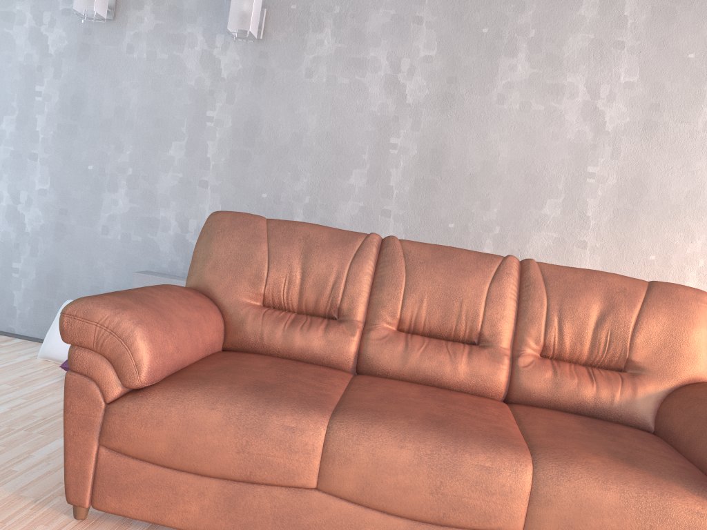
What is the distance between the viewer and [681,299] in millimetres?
2287

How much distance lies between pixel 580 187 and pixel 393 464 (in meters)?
2.16

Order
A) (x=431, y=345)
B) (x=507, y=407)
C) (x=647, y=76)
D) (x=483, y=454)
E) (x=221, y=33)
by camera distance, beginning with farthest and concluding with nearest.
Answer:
(x=221, y=33) > (x=647, y=76) > (x=431, y=345) > (x=507, y=407) > (x=483, y=454)

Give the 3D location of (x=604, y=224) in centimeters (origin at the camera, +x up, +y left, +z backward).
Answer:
(21, -132, -322)

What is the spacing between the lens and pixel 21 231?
11.9 feet

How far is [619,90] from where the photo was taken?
125 inches

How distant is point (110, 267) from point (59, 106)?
0.98 m

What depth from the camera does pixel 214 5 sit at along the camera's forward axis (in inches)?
135

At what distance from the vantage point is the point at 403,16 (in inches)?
130

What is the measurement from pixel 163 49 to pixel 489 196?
2.01 metres

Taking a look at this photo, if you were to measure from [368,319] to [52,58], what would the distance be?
259cm

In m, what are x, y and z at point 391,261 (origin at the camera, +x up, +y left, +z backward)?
(0.01, -0.15, -2.39)

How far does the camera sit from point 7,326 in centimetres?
367

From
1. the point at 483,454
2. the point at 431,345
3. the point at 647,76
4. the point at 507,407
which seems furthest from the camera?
the point at 647,76

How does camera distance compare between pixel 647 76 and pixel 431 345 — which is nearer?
pixel 431 345

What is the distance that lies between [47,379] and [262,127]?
1.71 m

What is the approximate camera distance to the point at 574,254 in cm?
325

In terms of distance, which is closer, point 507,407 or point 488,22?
point 507,407

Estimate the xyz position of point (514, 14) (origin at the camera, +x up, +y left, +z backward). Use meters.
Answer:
(1.32, -0.85, -3.23)

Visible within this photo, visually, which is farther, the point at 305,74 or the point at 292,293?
the point at 305,74

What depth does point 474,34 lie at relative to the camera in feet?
10.7

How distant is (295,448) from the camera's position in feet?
5.45

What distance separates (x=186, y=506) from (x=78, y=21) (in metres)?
2.98
